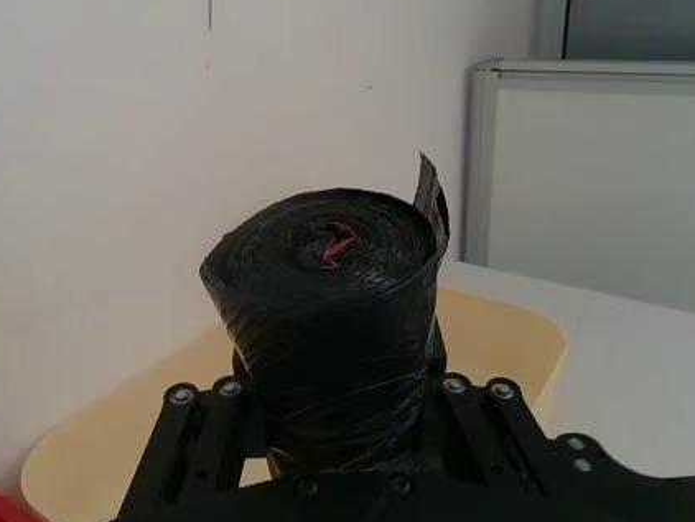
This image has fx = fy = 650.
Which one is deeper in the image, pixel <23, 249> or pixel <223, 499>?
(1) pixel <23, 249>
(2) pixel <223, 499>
(1) pixel <23, 249>
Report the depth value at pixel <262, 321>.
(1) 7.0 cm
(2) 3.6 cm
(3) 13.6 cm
(3) 13.6 cm
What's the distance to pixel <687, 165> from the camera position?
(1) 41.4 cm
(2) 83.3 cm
(2) 83.3 cm
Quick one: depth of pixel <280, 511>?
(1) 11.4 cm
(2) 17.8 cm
(1) 11.4 cm
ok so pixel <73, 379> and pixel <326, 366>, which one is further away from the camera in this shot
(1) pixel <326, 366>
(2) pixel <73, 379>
(2) pixel <73, 379>
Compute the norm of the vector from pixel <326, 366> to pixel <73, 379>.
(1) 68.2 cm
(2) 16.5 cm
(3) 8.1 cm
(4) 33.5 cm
(4) 33.5 cm
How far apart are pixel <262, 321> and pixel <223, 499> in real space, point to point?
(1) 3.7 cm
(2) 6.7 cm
(1) 3.7 cm
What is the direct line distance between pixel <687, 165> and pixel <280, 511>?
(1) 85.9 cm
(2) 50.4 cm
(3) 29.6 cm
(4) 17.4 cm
(1) 85.9 cm
